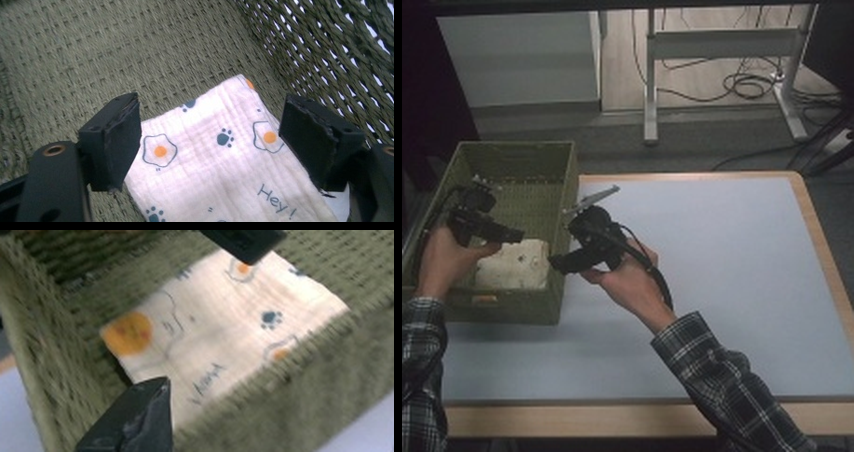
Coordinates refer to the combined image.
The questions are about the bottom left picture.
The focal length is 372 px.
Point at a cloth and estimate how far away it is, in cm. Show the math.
Position in the image: (219, 330)
Endpoints: (137, 380), (296, 267)
Span in pixels = √((296 - 137)² + (380 - 267)²) = 195 px
Real span ≈ 14.1 cm
Depth = focal length × real span / span in pixels = 372 × 14.1 / 195 = 26.9 cm
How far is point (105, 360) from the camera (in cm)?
28.7
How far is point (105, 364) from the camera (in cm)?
28.5
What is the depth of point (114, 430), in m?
0.071
